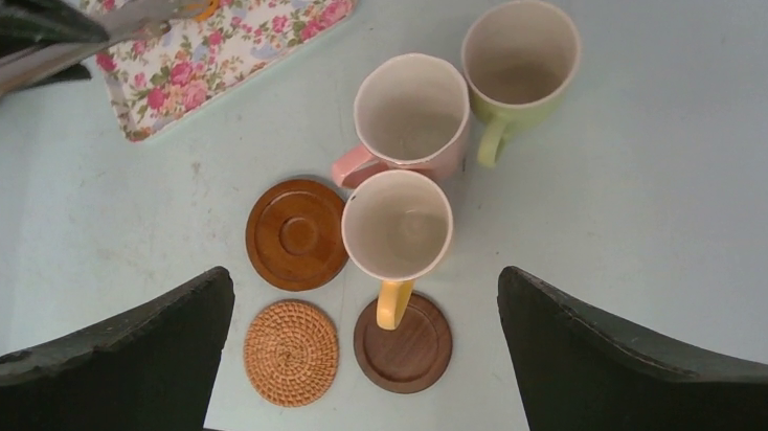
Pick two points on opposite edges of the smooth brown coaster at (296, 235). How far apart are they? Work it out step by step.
Physical span ≈ 10.7 cm
Edges: (291, 180), (299, 289)
Span in the image = sqrt((299 - 291)^2 + (289 - 180)^2) = 109 px
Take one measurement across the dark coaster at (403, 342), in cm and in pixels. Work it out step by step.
Physical span ≈ 8.9 cm
Edges: (354, 353), (451, 336)
Span in the image = sqrt((451 - 354)^2 + (353 - 336)^2) = 98 px
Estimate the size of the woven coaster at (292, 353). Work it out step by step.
Physical span ≈ 10.0 cm
Edges: (291, 299), (291, 406)
Span in the image = 406 - 299 = 107 px
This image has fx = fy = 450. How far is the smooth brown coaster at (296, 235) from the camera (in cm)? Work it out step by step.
Distance = focal length * physical span / span in the image = 450 * 10.7 / 109 = 44.2 cm
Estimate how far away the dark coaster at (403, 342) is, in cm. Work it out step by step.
Distance = focal length * physical span / span in the image = 450 * 8.9 / 98 = 40.9 cm
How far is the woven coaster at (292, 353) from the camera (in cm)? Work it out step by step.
Distance = focal length * physical span / span in the image = 450 * 10.0 / 107 = 42.1 cm
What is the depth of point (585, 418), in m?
0.089
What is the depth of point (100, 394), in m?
0.077
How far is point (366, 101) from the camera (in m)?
0.335
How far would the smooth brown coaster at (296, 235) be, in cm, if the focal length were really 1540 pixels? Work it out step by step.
Distance = focal length * physical span / span in the image = 1540 * 10.7 / 109 = 151.2 cm
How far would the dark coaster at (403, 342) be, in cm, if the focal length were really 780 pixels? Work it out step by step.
Distance = focal length * physical span / span in the image = 780 * 8.9 / 98 = 70.8 cm
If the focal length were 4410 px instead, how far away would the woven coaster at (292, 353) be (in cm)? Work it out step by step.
Distance = focal length * physical span / span in the image = 4410 * 10.0 / 107 = 412.1 cm
